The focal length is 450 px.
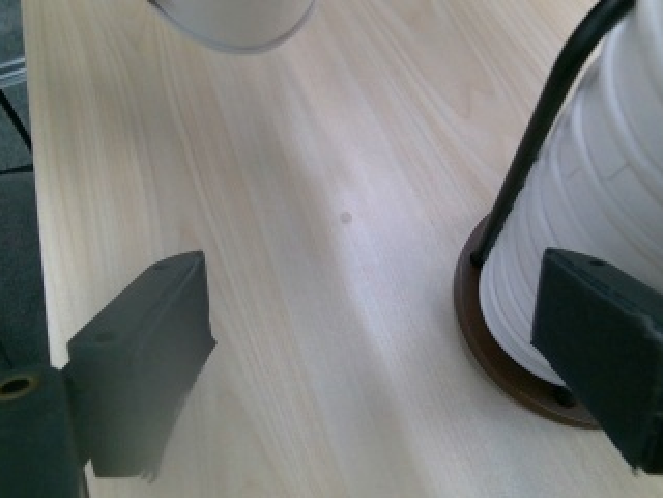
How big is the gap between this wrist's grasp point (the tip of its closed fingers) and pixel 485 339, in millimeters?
100

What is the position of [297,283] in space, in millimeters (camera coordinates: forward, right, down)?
(214, -16, 16)

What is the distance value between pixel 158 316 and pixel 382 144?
19.5 cm

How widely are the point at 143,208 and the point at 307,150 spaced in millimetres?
92

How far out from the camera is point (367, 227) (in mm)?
225

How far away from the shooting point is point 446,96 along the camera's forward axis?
259mm

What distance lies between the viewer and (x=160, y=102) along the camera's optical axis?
0.267 metres

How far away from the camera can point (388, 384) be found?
19.2 cm

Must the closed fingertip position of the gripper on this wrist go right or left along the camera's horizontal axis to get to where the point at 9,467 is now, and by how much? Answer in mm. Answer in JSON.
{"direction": "left", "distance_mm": 43}

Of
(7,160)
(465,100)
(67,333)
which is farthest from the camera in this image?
(7,160)

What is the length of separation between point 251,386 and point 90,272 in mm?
100

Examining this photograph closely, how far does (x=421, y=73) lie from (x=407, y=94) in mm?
19

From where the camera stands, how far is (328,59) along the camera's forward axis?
0.912 ft

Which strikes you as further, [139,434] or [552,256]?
[552,256]

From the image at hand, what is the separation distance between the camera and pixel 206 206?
0.766ft

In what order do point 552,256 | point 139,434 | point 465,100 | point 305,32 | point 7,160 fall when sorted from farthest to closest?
point 7,160, point 305,32, point 465,100, point 552,256, point 139,434

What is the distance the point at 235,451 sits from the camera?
0.602 feet

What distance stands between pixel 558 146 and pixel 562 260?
0.156 ft

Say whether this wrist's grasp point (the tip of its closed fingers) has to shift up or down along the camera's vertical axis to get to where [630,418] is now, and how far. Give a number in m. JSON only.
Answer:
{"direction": "down", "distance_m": 0.021}

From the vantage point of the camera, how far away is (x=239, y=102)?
26.5 cm

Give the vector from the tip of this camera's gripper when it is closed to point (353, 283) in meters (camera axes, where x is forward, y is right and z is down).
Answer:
(0.100, 0.001, 0.010)

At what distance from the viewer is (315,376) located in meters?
0.195

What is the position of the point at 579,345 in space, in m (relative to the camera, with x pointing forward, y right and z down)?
(0.084, 0.047, 0.018)

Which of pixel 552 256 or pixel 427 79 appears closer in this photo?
pixel 552 256

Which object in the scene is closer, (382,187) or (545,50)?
(382,187)

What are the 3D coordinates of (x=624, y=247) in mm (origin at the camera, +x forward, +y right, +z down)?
(98, 64, 0)

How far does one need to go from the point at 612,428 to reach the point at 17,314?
13.30 inches
